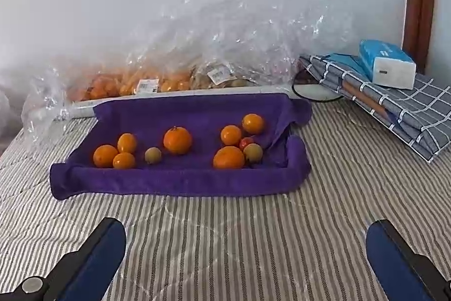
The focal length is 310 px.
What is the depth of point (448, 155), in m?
0.411
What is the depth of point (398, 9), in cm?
65.4
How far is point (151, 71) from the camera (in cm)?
64.7
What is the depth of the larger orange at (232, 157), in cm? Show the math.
Real size ≈ 4.1 cm
Endpoints: (214, 157), (244, 157)
Size in the image = 244 - 214 = 30 px
Depth = focal length * real size / size in the image = 310 * 4.1 / 30 = 42.4 cm
